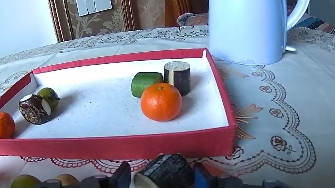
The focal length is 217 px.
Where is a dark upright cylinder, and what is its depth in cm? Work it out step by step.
Position in the image: (176, 77)
Edge pixels: (163, 78), (190, 78)
Size in the image = 190 - 163 = 27 px
True size: about 3.3 cm
Distance = focal length * true size / size in the image = 217 * 3.3 / 27 = 26.5 cm
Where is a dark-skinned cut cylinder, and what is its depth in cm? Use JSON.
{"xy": [168, 183], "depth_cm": 12.2}
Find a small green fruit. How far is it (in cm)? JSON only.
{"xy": [48, 96], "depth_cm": 26.6}
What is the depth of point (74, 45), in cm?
61.1
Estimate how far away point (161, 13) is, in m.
1.24
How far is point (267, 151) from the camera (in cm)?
17.9
